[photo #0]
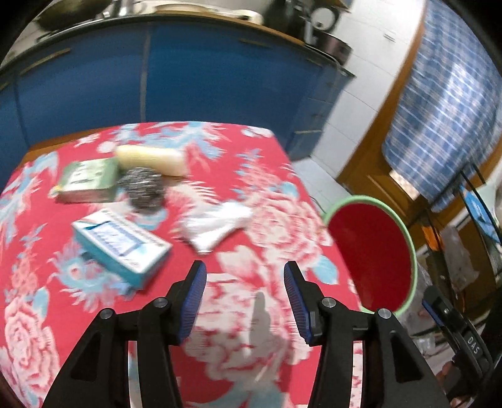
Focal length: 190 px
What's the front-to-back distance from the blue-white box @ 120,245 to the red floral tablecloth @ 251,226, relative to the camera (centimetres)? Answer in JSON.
{"estimate_cm": 8.7}

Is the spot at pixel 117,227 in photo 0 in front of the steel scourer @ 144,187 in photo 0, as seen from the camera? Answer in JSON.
{"estimate": true}

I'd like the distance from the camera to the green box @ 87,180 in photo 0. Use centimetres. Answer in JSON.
{"estimate_cm": 17.1}

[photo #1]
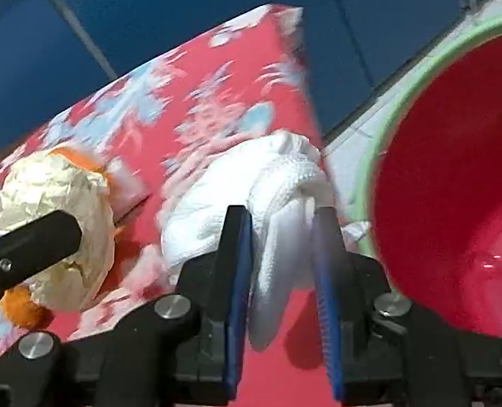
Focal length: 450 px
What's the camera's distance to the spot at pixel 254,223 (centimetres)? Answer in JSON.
{"estimate_cm": 12.1}

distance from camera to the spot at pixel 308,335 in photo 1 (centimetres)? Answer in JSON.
{"estimate_cm": 21.5}

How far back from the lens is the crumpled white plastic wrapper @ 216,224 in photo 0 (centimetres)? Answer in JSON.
{"estimate_cm": 18.3}

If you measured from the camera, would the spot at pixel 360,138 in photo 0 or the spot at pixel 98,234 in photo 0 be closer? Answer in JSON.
{"estimate": "spot at pixel 98,234 in photo 0"}

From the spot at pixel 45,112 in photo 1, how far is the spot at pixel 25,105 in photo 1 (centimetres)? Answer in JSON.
{"estimate_cm": 4.0}

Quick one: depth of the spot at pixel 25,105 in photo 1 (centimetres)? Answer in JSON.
{"estimate_cm": 69.6}

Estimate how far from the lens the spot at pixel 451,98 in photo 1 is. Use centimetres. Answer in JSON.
{"estimate_cm": 32.5}

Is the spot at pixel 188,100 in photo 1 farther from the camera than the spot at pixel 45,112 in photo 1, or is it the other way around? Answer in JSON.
{"estimate": "spot at pixel 45,112 in photo 1"}

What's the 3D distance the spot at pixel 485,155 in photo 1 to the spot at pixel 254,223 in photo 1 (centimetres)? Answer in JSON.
{"estimate_cm": 33.8}

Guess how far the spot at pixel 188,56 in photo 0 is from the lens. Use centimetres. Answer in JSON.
{"estimate_cm": 40.6}

